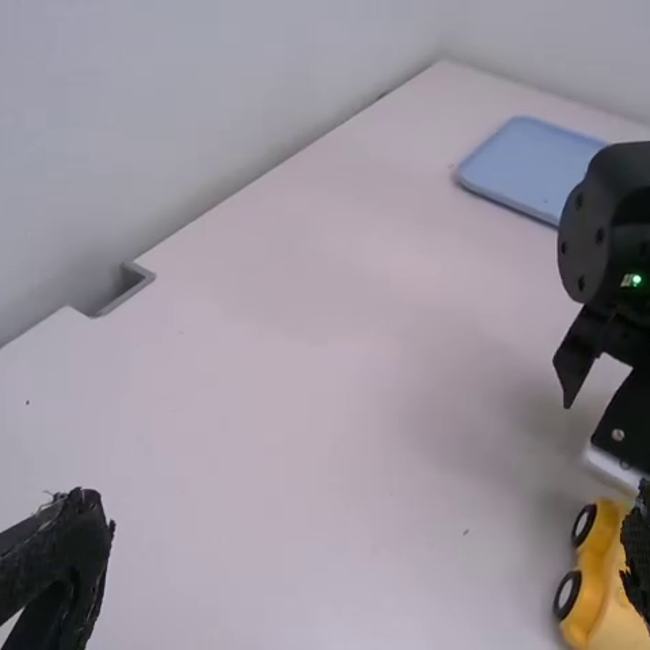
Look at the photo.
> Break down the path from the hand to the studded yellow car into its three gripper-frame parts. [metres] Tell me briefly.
0.121 m to the right, 0.178 m down and 0.109 m forward.
